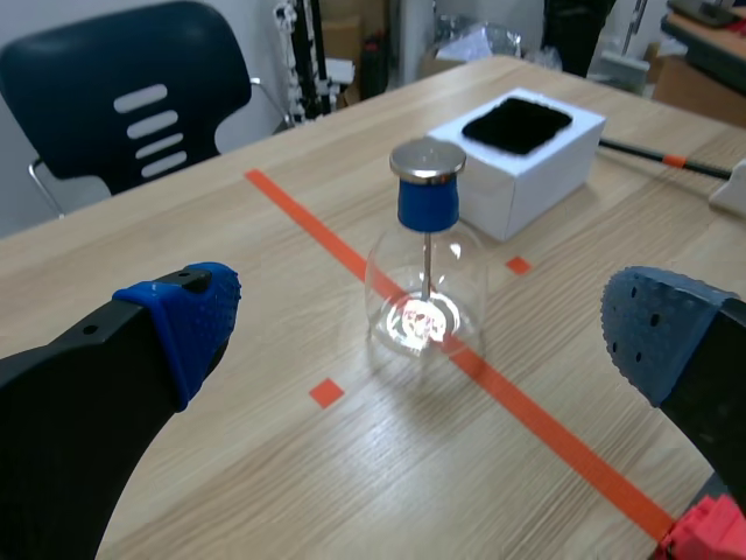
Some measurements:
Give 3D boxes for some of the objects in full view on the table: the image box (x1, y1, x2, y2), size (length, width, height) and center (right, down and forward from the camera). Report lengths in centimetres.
1. clear glass jar: [366, 139, 487, 357], [8.2, 6.1, 15.5], [3.7, -0.6, 31.9] cm

